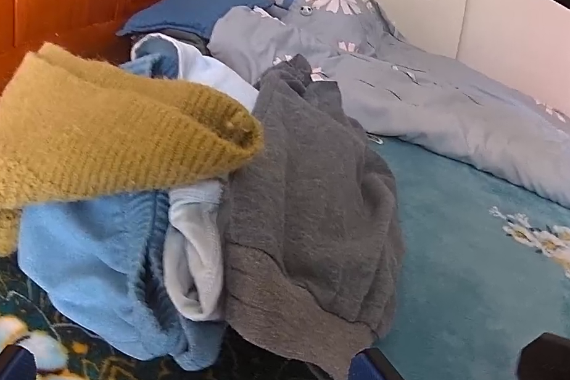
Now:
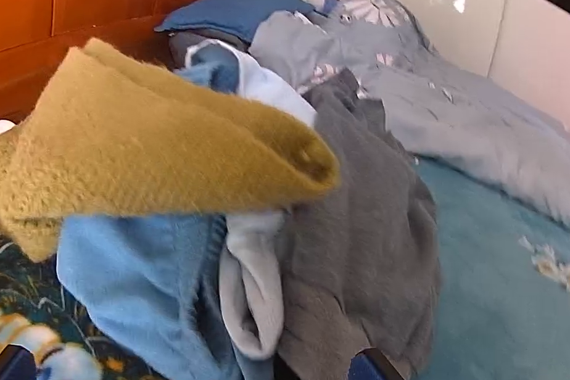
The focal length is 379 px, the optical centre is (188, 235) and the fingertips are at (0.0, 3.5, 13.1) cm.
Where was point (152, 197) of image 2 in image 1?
[94, 178]
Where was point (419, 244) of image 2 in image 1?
[373, 213]
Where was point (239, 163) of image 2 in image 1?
[169, 138]
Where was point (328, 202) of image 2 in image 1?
[263, 170]
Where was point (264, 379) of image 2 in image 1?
[212, 345]
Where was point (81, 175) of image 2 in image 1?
[31, 165]
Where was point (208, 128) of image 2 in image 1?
[140, 109]
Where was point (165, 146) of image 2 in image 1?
[103, 131]
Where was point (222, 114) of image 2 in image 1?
[153, 96]
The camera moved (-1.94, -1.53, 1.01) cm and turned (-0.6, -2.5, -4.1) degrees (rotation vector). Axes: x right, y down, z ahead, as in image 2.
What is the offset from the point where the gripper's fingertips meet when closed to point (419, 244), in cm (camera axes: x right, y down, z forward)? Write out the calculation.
In image 1: (373, 213)
Lens distortion: too large to triangulate
Depth ≈ 21.1 cm
Right of the camera ≈ 14.9 cm
Down from the camera ≈ 0.6 cm
From the fingertips = (right, down, depth) − fingertips = (14.9, 0.6, 21.1) − (0.0, 3.5, 13.1) = (14.9, -2.9, 8.0) cm
Would the fingertips close on that exact spot? no
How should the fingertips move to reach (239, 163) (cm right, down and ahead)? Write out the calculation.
In image 1: (169, 138)
Lens distortion: small
Corrected for the turn = (169, 138) rotated by (0.6, 2.5, 4.1) degrees = (193, 133)
Parallax in x = 193 − 239 = -46 px
Pixels from centre = 193 − 188 = 5 px
Depth = (focal length × move right − pixels from centre × move ahead) ÷ parallax = (379 × (-1.94) − 5 × 1.01) ÷ (-46) = (-735.26 − 5.05) ÷ (-46) = -740.31 ÷ (-46) = 16.1 cm
Right of the camera = (x − centre x) × depth ÷ focal length = (239 − 188) × 16.1 ÷ 379 = 2.2 cm
Down from the camera = (y − centre y) × depth ÷ focal length = (163 − 235) × 16.1 ÷ 379 = -3.1 cm
From the fingertips = (right, down, depth) − fingertips = (2.2, -3.1, 16.1) − (0.0, 3.5, 13.1) = (2.2, -6.6, 3.0) cm
Would the fingertips close on that exact spot? no
